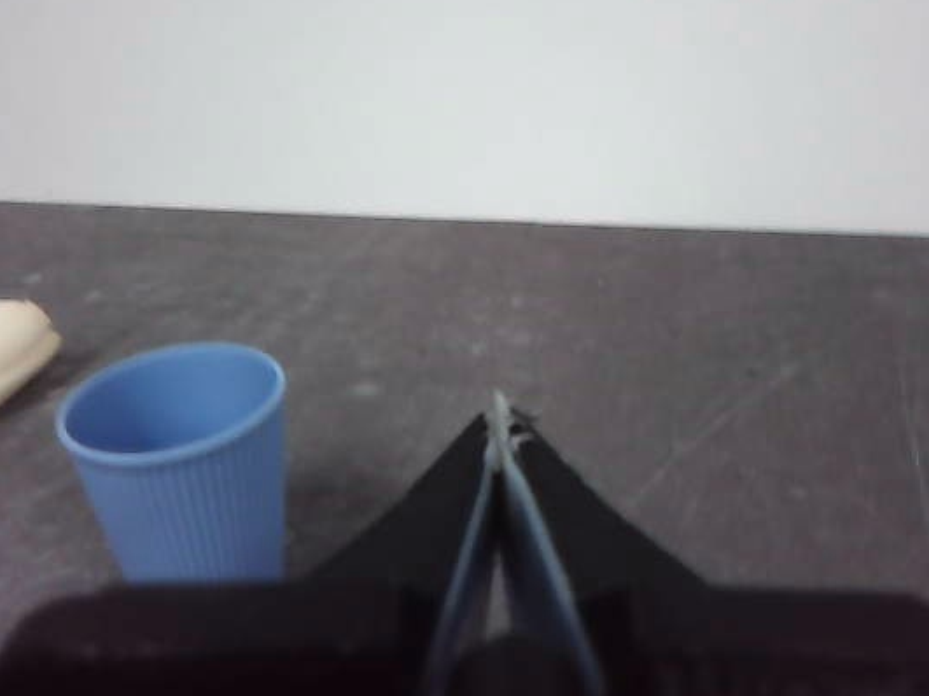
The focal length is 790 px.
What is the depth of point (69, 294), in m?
0.639
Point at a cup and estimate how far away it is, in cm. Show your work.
Location: (182, 462)
Edges: (74, 462), (284, 462)
Apparent size = 284 − 74 = 210 px
Physical size ≈ 7.7 cm
Depth = focal length × physical size / apparent size = 790 × 7.7 / 210 = 29.0 cm
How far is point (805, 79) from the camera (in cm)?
69.3
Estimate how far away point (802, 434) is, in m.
0.453
